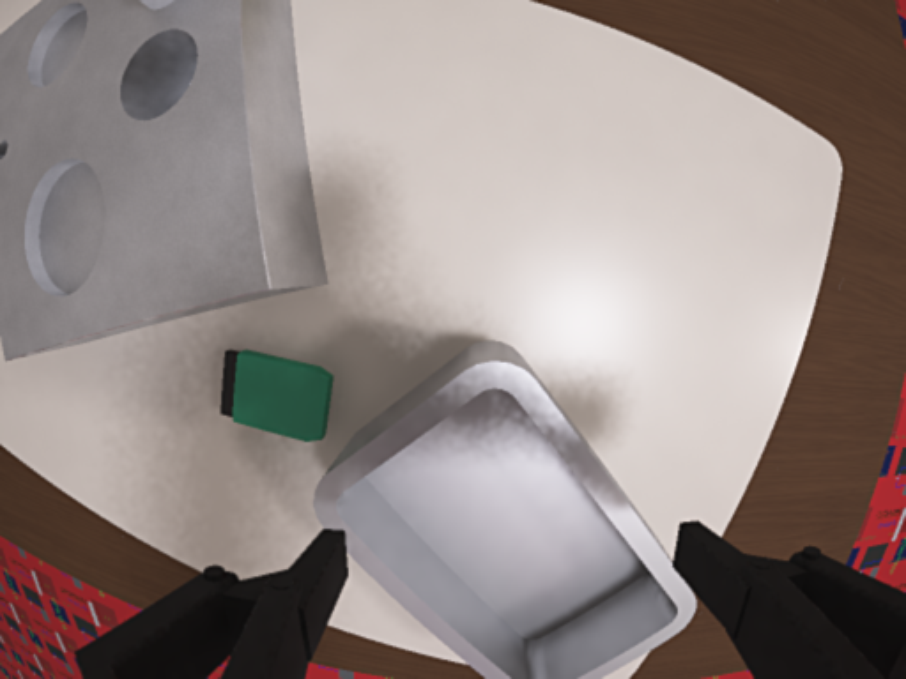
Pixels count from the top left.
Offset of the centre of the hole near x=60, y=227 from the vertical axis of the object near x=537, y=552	21 centimeters
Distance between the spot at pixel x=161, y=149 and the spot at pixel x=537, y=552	21 centimeters
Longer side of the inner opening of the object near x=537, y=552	12 centimeters
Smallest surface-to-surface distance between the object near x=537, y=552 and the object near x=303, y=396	1 centimeter
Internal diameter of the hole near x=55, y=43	4 centimeters
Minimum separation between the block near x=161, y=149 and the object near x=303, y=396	2 centimeters
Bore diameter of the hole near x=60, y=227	5 centimeters
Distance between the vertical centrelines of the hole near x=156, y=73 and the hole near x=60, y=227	7 centimeters
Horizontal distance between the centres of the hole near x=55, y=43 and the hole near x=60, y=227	8 centimeters
